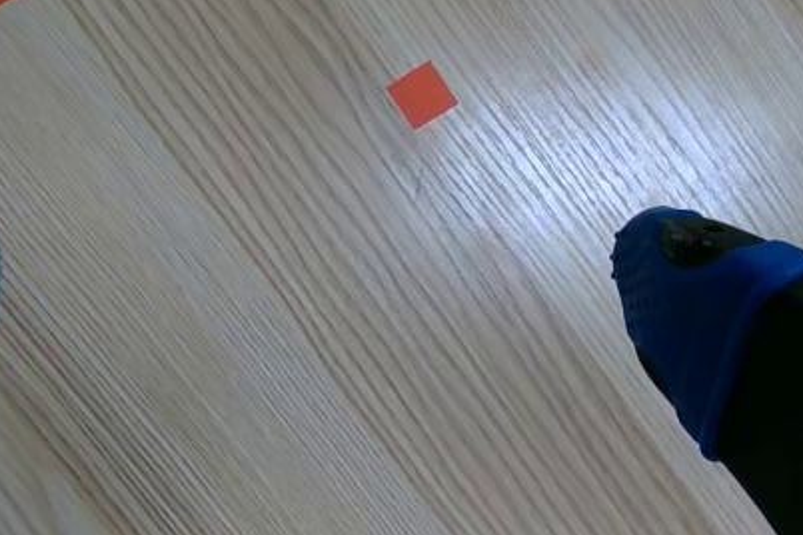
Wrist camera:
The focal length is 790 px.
In camera coordinates, the small orange square has a depth of 29.2 cm.
From the image, the width of the small orange square is estimated at 2.0 cm.
